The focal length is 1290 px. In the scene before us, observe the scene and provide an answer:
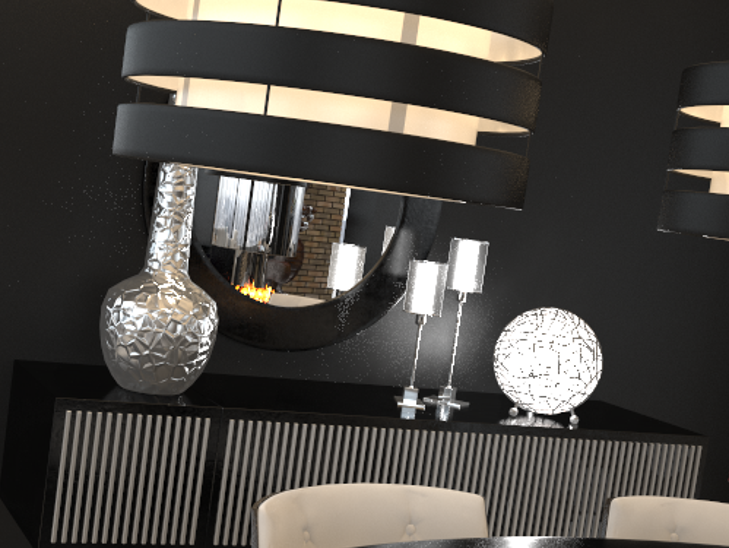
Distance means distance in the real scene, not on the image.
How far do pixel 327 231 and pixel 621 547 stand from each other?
1933 millimetres

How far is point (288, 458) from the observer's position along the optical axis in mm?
3730

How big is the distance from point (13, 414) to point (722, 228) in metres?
2.55

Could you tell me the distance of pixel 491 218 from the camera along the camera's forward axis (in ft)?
15.2

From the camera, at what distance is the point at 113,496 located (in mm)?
3509

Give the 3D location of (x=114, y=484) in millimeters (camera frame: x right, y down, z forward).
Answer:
(-689, 580, 3507)

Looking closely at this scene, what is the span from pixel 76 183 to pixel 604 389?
2171 millimetres

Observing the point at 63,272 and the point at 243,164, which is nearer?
the point at 243,164

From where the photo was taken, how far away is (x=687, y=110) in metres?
2.22

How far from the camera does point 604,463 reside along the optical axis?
4.23 meters

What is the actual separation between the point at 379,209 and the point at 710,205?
8.22ft

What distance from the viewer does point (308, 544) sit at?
2.58m

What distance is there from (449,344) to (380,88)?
3238 mm

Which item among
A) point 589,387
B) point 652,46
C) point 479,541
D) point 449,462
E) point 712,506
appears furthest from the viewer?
point 652,46

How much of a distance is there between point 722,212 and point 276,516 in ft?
3.38

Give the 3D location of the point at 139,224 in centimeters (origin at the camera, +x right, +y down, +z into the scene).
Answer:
(-71, -16, 407)

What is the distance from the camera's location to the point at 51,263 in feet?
13.0

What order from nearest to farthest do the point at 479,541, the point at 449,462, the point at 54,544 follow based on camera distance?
the point at 479,541, the point at 54,544, the point at 449,462

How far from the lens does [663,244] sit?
4989 mm

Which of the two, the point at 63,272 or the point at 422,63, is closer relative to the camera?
the point at 422,63

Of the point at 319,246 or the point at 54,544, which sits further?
the point at 319,246

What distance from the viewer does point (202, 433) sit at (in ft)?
11.8

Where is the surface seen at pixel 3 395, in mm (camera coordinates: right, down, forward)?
(-1120, 376, 3935)
